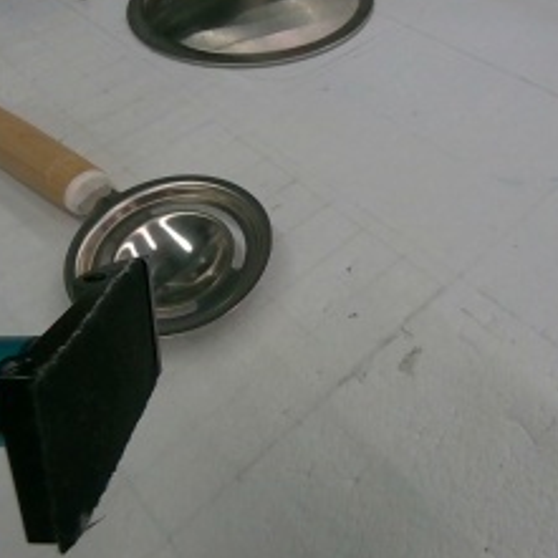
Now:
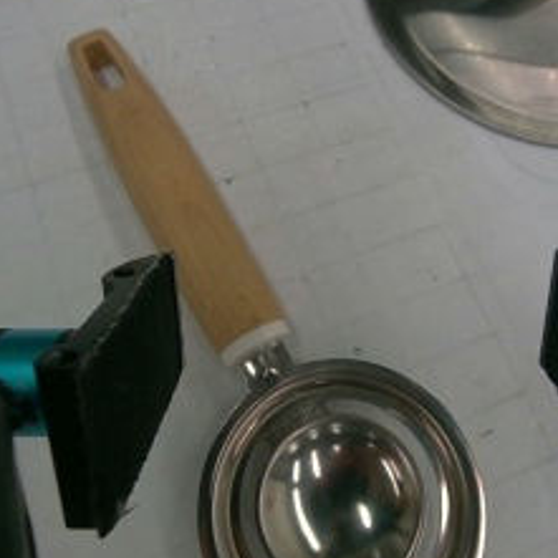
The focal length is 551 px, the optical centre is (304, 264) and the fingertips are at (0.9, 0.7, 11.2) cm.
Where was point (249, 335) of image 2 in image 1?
[78, 177]
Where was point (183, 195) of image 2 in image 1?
[16, 131]
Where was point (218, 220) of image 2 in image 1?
[47, 137]
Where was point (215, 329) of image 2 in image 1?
[56, 185]
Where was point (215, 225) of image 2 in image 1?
[45, 139]
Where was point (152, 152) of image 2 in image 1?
out of view
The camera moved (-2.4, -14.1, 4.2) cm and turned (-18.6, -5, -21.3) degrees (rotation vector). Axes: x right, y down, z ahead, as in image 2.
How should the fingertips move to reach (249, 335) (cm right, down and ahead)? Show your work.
In image 1: (78, 177)
Lens distortion: small
Without the rotation = (78, 177) rotated by (18.6, 5, 21.3) degrees = (192, -94)
Parallax in y = -94 - 335 = -429 px
Pixels from centre = -94 - 264 = -358 px
Depth = (focal length · move down - pixels from centre · move ahead) / parallax = (551 · (-14.1) - (-358) · 4.2) / (-429) = (-7769.1 - (-1503.6)) / (-429) = -6265.5 / (-429) = 14.6 cm
Right of the camera = (x - centre x) · depth / focal length = (249 - 304) · 14.6 / 551 = -1.5 cm
Down from the camera = (y - centre y) · depth / focal length = (335 - 264) · 14.6 / 551 = 1.9 cm
From the fingertips = (right, down, depth) - fingertips = (-1.5, 1.9, 14.6) - (0.9, 0.7, 11.2) = (-2.4, 1.2, 3.4) cm
Between the fingers? no
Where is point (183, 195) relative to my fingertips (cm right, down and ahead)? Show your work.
In image 1: (16, 131)
Lens distortion: small
Without the rotation = (16, 131) rotated by (18.6, 5, 21.3) degrees = (141, -176)
Parallax in y = -176 - 195 = -371 px
Pixels from centre = -176 - 264 = -440 px
Depth = (focal length · move down - pixels from centre · move ahead) / parallax = (551 · (-14.1) - (-440) · 4.2) / (-371) = (-7769.1 - (-1848)) / (-371) = -5921.1 / (-371) = 16.0 cm
Right of the camera = (x - centre x) · depth / focal length = (183 - 304) · 16.0 / 551 = -3.5 cm
Down from the camera = (y - centre y) · depth / focal length = (195 - 264) · 16.0 / 551 = -2.0 cm
From the fingertips = (right, down, depth) - fingertips = (-3.5, -2.0, 16.0) - (0.9, 0.7, 11.2) = (-4.4, -2.7, 4.8) cm
Between the fingers? no
